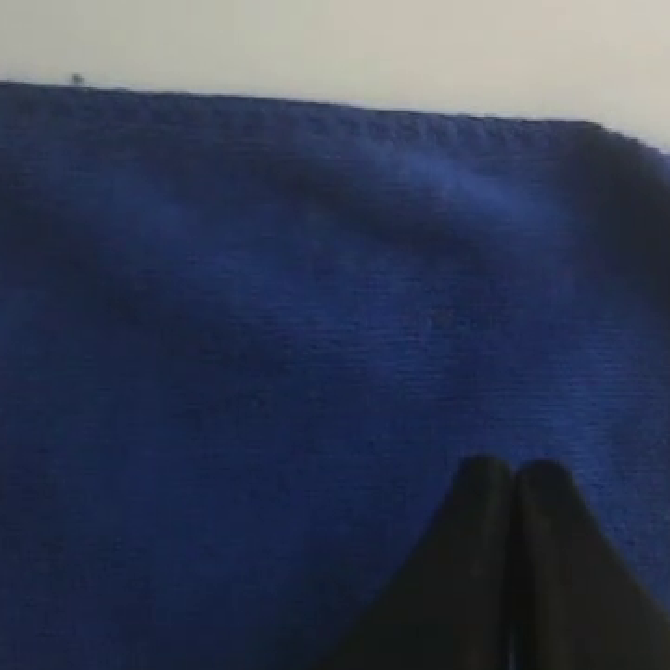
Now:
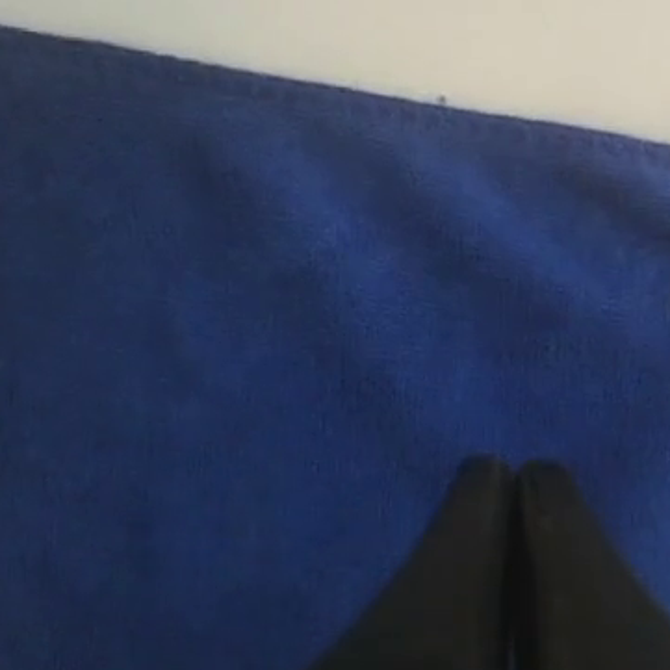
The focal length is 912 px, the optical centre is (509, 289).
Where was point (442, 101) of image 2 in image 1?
[76, 81]
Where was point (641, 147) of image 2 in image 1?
[361, 121]
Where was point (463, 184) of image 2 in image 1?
[116, 193]
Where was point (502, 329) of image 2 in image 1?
[197, 382]
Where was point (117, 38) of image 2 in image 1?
out of view
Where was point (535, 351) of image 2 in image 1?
[247, 405]
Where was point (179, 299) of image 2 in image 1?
out of view
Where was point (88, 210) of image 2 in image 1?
out of view
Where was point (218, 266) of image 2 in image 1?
out of view
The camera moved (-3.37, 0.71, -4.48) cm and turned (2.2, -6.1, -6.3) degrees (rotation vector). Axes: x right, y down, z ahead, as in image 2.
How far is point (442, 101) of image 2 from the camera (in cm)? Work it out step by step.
Same point in image 1: (76, 81)
Lens distortion: small
Without the rotation = (76, 81) rotated by (-2.2, 6.1, 6.3) degrees = (214, 87)
Parallax in x = 214 − 442 = -228 px
Pixels from centre = 214 − 509 = -295 px
Depth = (focal length × move right − pixels from centre × move ahead) / parallax = (912 × (-3.37) − (-295) × (-4.48)) / (-228) = (-3073.44 − 1321.6) / (-228) = -4395.04 / (-228) = 19.3 cm
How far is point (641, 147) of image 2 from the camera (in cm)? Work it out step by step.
Same point in image 1: (361, 121)
Lens distortion: small
Without the rotation = (361, 121) rotated by (-2.2, 6.1, 6.3) degrees = (477, 149)
Parallax in x = 477 − 641 = -164 px
Pixels from centre = 477 − 509 = -32 px
Depth = (focal length × move right − pixels from centre × move ahead) / parallax = (912 × (-3.37) − (-32) × (-4.48)) / (-164) = (-3073.44 − 143.36) / (-164) = -3216.8 / (-164) = 19.6 cm
